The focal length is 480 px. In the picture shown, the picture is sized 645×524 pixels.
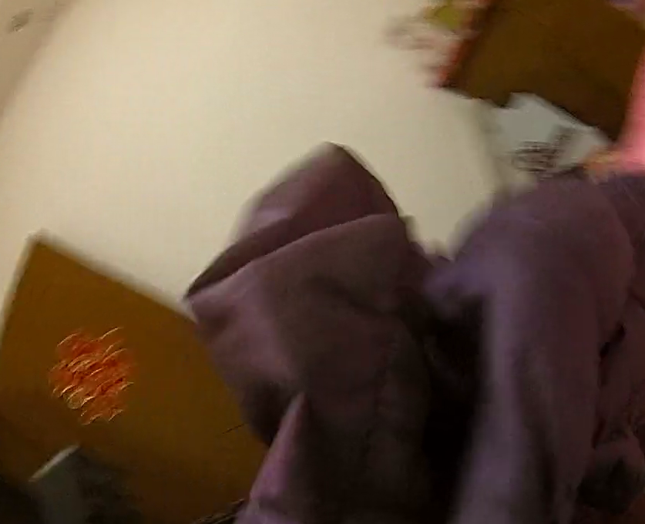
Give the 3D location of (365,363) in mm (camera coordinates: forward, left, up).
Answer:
(71, -7, -15)

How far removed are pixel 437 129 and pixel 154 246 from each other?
1.091m

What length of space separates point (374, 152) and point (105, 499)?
157.6 cm

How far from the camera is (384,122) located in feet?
5.476

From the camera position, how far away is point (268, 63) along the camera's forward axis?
67.53 inches

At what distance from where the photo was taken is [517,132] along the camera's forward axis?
61.10 inches

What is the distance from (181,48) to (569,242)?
1.996 m

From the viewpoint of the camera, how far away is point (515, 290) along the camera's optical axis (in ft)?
0.227

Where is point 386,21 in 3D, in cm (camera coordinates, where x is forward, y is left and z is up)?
(171.9, -20.4, 98.3)

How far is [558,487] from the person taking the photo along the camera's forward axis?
0.058 meters

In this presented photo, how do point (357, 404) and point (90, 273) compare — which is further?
point (90, 273)

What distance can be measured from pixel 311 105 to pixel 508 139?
720 millimetres

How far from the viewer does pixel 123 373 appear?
1.522 metres

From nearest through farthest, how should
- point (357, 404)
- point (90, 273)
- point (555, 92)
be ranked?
point (357, 404) < point (555, 92) < point (90, 273)

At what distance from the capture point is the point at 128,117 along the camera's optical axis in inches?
67.24

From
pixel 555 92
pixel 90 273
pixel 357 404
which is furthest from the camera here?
pixel 90 273

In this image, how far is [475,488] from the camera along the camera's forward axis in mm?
61

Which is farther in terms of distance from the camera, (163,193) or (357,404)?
(163,193)

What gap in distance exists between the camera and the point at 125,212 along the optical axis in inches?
65.24

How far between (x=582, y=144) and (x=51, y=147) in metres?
2.019

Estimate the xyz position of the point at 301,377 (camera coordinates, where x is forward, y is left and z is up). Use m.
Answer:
(0.068, 0.003, -0.017)

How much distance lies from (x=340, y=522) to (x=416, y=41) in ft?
5.735

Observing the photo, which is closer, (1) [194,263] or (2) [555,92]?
(2) [555,92]
